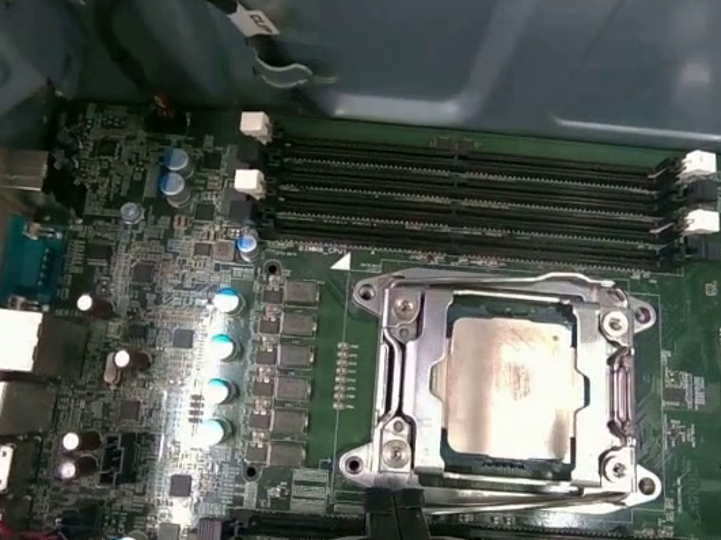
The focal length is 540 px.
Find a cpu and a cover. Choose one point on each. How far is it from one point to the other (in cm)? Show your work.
Cpu: at (515, 387), depth ≈ 16.8 cm
Cover: at (503, 288), depth ≈ 18.1 cm
Difference across the image ≈ 3.1 cm
Depth difference = 18.1 - 16.8 = 1.3 cm
Distance = sqrt(difference across the image^2 + depth difference^2) = sqrt(3.1^2 + 1.3^2) = 3.4 cm
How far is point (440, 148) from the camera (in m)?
0.187
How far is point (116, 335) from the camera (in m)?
0.175
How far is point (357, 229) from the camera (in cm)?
18.2
